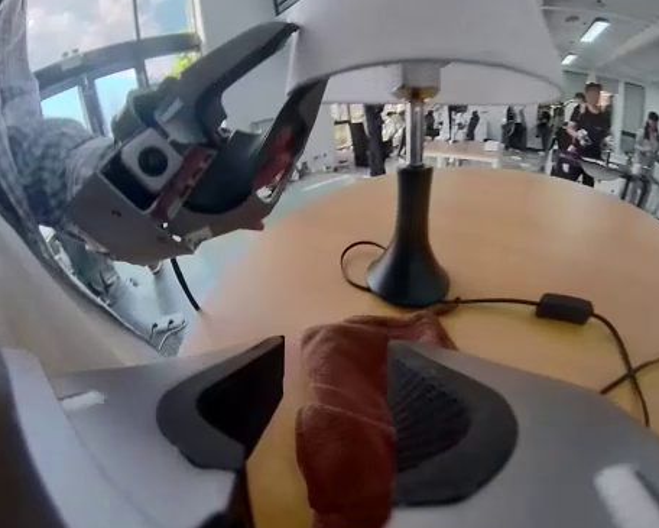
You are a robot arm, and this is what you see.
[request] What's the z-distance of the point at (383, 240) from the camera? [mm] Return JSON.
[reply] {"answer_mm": 321}
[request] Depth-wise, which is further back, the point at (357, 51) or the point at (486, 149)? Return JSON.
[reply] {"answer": "point at (486, 149)"}
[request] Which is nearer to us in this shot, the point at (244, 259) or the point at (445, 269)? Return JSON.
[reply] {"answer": "point at (445, 269)"}
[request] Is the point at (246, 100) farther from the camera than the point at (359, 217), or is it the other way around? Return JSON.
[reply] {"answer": "point at (246, 100)"}
